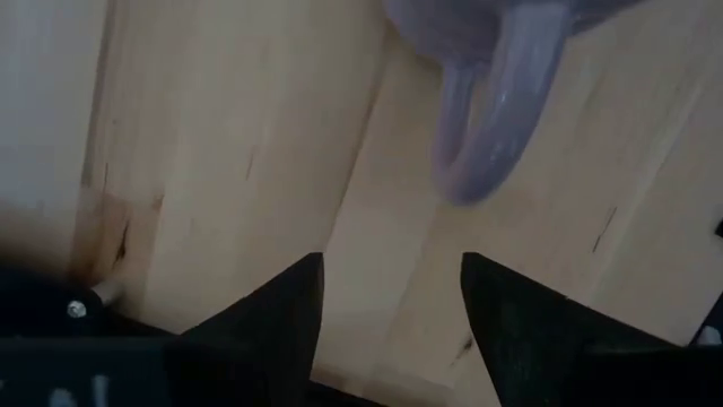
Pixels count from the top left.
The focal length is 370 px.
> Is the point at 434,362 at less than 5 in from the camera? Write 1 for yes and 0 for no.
0
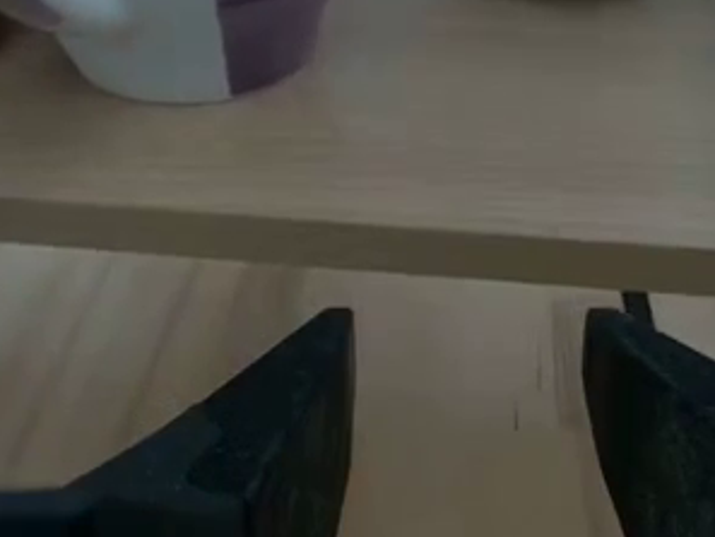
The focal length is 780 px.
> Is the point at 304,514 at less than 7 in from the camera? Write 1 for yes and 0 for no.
1
